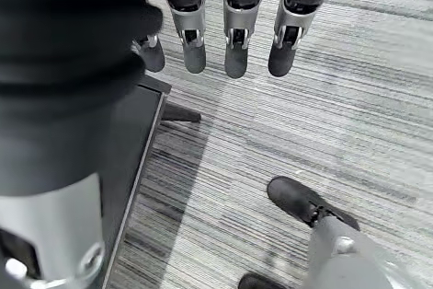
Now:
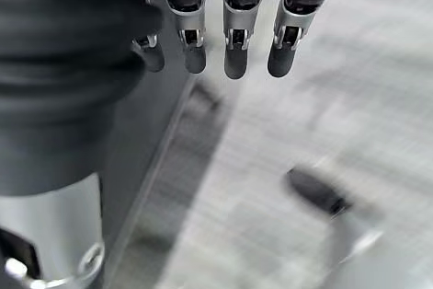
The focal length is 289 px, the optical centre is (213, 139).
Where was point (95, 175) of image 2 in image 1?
on the gripper
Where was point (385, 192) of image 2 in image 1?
[358, 202]
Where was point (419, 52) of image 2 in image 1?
[391, 64]
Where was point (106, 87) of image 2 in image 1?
on the gripper
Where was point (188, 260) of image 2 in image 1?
[182, 266]
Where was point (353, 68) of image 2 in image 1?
[326, 81]
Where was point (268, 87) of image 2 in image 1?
[247, 102]
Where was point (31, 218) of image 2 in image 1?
on the gripper
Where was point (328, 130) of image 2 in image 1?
[304, 143]
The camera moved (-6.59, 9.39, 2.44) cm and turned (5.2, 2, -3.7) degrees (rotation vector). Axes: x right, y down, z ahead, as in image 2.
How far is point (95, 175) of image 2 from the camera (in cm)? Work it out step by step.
In image 1: it moves with the camera, so can't triangulate
Depth by eye ≈ 6.9 cm
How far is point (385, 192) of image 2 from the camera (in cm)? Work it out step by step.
In image 1: (358, 202)
Lens distortion: small
Corrected for the turn = (358, 202) rotated by (-5.2, -2, 3.7) degrees = (344, 238)
Parallax in y = 238 - 192 = 46 px
Pixels from centre = 238 - 139 = 99 px
Depth = (focal length · move down - pixels from centre · move ahead) / parallax = (289 · 9.39 - 99 · 2.44) / 46 = (2713.71 - 241.56) / 46 = 2472.15 / 46 = 53.7 cm
